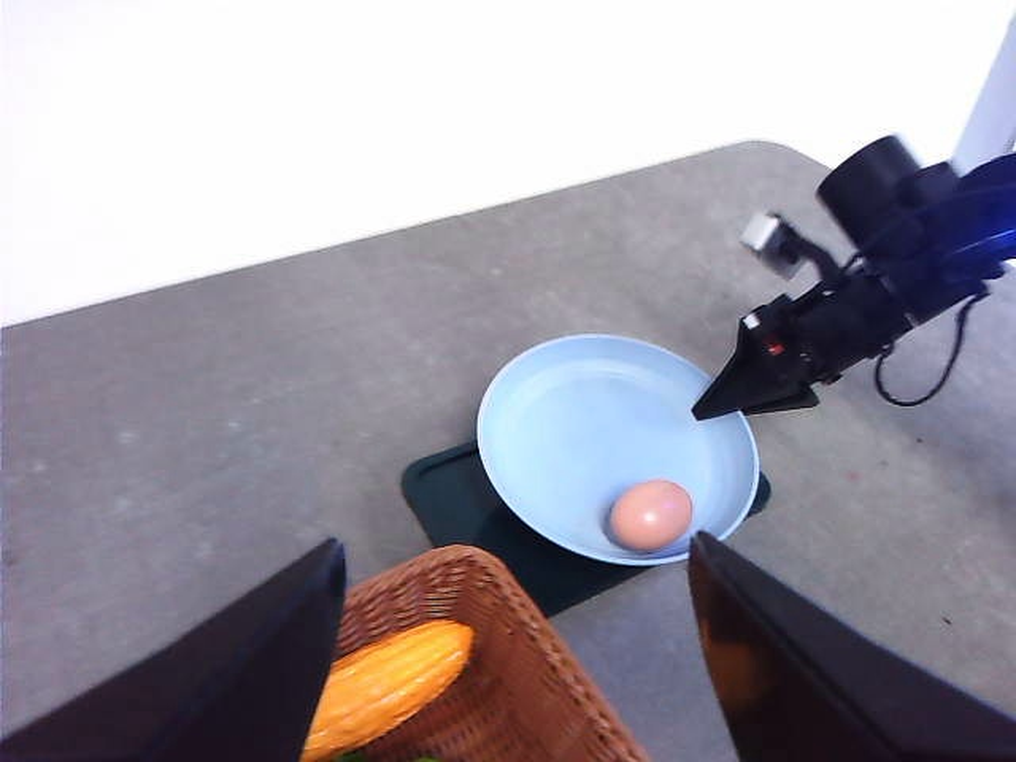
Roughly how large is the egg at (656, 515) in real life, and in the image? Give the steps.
Physical size ~ 5.8 cm
Edges: (610, 515), (691, 515)
Apparent size = 691 - 610 = 81 px
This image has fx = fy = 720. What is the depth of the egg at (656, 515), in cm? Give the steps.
Distance = focal length * physical size / apparent size = 720 * 5.8 / 81 = 51.6 cm
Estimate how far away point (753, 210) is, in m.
0.980
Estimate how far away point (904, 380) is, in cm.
72.8
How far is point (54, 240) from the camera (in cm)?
67.3
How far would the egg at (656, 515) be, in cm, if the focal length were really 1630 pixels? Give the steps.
Distance = focal length * physical size / apparent size = 1630 * 5.8 / 81 = 116.7 cm
